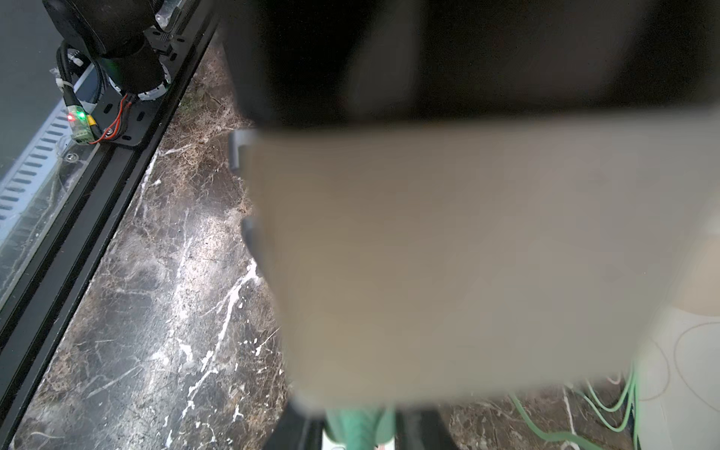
**Figure out whether pixel x=128, y=199 or pixel x=92, y=324 is nearer the camera.**
pixel x=92, y=324

**Tell which is farther away: pixel x=85, y=355 or pixel x=173, y=114.**
pixel x=173, y=114

**Tell which is farther away: pixel x=125, y=370 or pixel x=148, y=157.**
pixel x=148, y=157

